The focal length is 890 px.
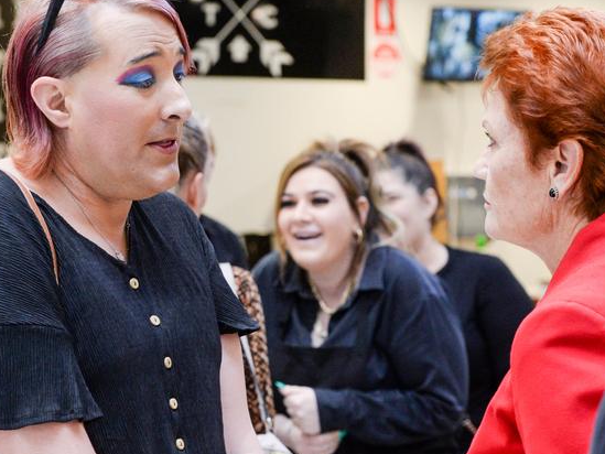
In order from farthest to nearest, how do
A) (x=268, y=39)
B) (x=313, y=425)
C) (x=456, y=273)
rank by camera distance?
(x=268, y=39), (x=456, y=273), (x=313, y=425)

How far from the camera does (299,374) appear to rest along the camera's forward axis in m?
2.67

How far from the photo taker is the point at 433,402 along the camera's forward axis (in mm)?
2561

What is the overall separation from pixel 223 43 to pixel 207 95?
1.16 feet

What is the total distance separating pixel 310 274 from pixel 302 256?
0.23 feet

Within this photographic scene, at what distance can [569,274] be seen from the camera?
49.5 inches

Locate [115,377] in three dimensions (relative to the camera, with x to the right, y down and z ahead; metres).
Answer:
(-0.28, 0.22, 1.32)

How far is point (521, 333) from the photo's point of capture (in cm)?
117

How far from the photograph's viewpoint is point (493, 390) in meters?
3.21

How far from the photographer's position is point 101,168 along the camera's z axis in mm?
1390

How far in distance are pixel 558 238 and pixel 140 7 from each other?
74cm

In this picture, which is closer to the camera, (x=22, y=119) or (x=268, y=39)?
(x=22, y=119)

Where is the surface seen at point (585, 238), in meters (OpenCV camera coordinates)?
(0.41, 0.02, 1.28)

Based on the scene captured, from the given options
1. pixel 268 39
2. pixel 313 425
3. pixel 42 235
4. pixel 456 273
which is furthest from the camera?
pixel 268 39

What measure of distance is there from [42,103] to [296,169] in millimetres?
1633

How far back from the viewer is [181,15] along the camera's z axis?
5.81m

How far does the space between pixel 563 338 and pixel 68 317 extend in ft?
2.27

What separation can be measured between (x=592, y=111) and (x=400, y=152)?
2.57 m

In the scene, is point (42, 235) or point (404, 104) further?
point (404, 104)

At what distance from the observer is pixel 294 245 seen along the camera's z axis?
2840mm

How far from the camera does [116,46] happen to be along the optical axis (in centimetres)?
137

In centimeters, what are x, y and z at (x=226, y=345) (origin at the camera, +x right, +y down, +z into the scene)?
(-14, 22, 162)

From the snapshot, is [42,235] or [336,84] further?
[336,84]
